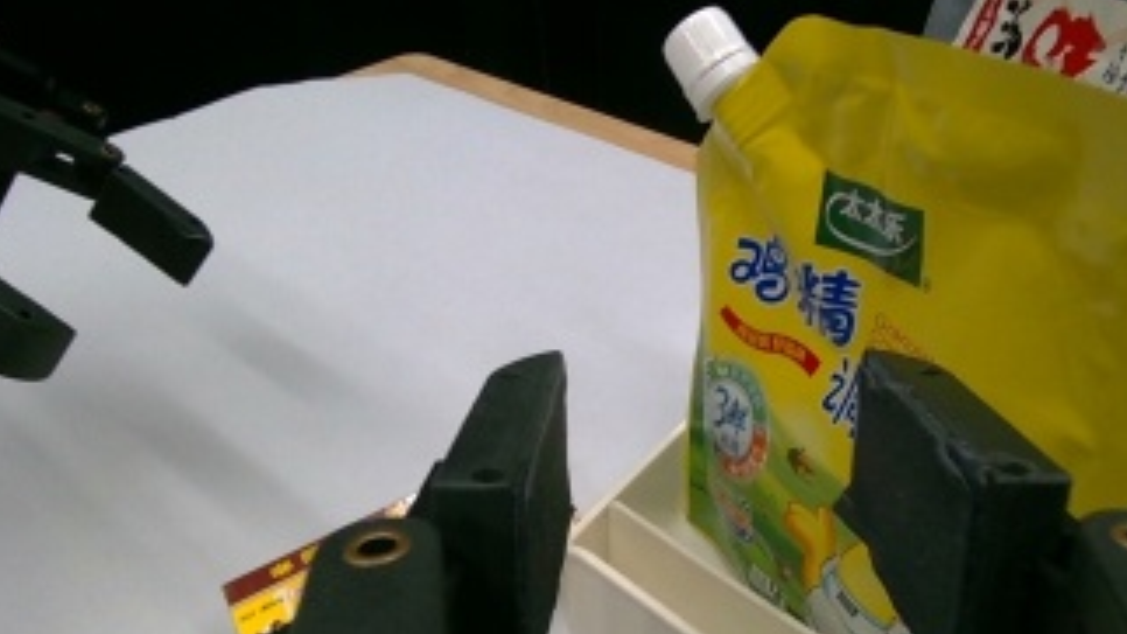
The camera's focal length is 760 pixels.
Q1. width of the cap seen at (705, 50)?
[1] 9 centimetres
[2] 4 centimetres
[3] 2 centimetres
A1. [3] 2 centimetres

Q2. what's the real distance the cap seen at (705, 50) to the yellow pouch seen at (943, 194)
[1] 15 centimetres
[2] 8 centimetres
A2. [2] 8 centimetres

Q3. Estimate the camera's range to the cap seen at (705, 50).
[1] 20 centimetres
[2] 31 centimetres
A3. [1] 20 centimetres

